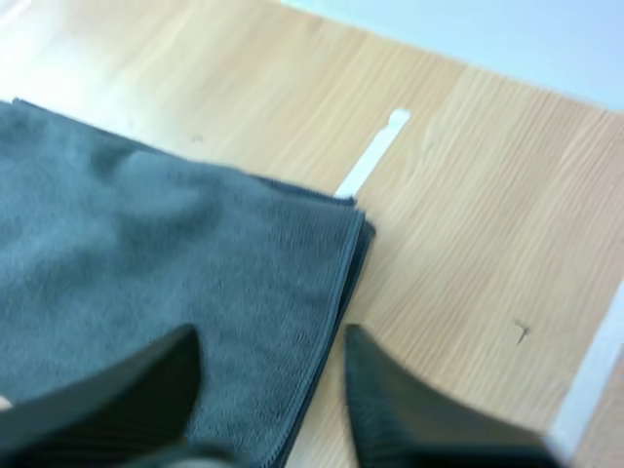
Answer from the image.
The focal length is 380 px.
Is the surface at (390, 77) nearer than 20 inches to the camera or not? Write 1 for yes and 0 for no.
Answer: 1
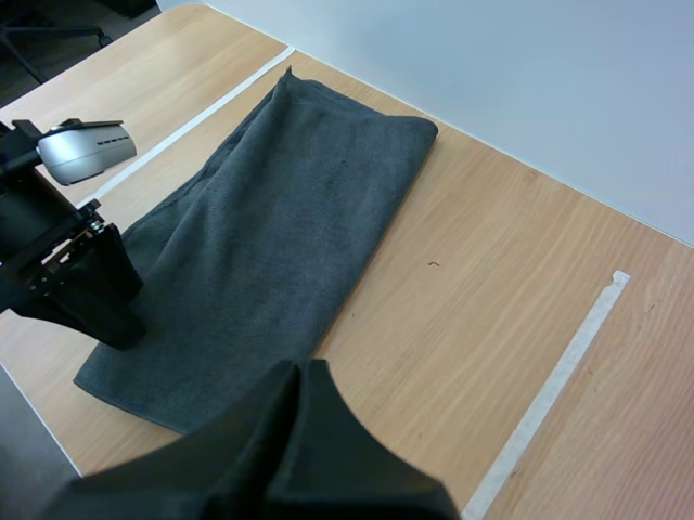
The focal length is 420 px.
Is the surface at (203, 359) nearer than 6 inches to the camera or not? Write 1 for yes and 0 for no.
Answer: 0
